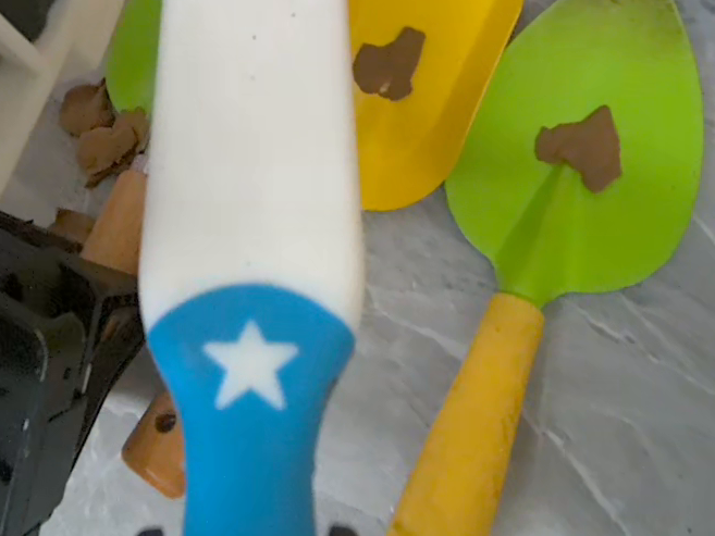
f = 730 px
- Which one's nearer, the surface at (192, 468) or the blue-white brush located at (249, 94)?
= surface at (192, 468)
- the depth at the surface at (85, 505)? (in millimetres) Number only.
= 243
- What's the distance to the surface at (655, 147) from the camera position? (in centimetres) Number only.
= 24.5
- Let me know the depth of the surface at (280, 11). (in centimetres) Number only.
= 12.5
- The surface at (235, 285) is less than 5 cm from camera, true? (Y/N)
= N
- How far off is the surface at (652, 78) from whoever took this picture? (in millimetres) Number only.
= 246
